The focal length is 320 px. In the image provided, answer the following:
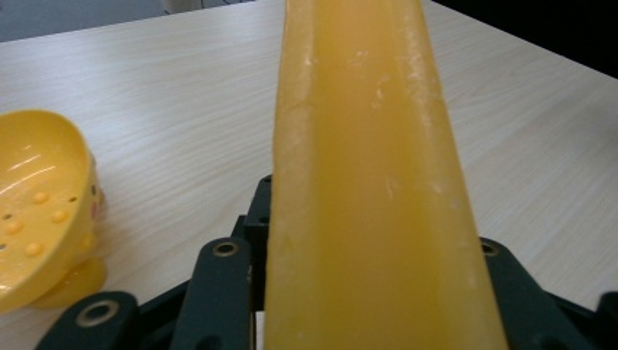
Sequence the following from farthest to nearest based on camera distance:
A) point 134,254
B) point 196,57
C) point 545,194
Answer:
point 196,57 → point 545,194 → point 134,254

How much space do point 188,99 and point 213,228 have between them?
15.6 centimetres

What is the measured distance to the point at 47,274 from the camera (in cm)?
13.5

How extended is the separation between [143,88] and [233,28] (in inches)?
7.01

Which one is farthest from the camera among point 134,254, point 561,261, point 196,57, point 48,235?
point 196,57

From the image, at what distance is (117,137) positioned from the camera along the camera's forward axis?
266 mm

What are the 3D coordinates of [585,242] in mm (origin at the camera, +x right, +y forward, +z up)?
(224, 253, -55)

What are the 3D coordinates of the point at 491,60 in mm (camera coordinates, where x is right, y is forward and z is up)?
(287, 487, 177)

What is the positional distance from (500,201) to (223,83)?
0.962 feet

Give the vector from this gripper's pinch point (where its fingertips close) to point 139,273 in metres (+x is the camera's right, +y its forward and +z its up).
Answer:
(-0.112, 0.077, -0.053)

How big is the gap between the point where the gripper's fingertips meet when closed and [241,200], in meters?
0.138

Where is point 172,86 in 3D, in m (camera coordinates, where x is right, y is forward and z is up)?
(-0.139, 0.325, 0.091)

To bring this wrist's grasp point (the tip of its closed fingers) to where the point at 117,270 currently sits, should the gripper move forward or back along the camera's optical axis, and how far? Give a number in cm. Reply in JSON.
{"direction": "forward", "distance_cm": 7.6}

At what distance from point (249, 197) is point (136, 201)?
0.080 meters

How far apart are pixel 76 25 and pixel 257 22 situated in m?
1.791

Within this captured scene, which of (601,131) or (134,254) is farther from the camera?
(601,131)

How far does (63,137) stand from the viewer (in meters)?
0.183

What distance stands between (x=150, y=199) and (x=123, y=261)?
50mm

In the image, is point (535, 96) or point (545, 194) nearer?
point (545, 194)

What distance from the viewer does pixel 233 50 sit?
0.393m

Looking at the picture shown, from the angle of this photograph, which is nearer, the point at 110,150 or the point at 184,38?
the point at 110,150

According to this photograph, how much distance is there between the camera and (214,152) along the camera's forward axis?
0.266 m

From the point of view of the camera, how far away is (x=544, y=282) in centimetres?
22.1

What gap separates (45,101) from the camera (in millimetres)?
287

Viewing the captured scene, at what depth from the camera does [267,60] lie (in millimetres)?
384

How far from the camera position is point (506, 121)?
36.8 centimetres

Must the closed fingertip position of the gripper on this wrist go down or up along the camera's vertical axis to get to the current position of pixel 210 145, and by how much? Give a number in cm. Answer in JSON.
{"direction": "up", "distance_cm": 3.2}
